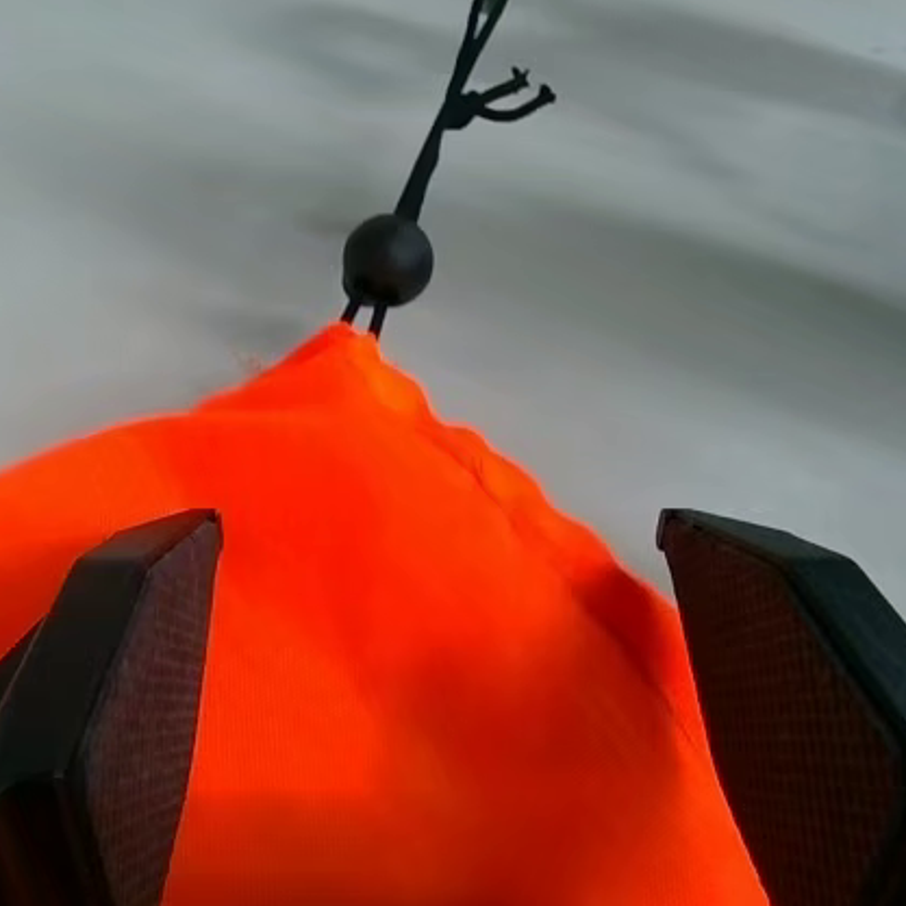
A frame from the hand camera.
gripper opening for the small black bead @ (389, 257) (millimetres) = 15
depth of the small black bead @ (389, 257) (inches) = 5
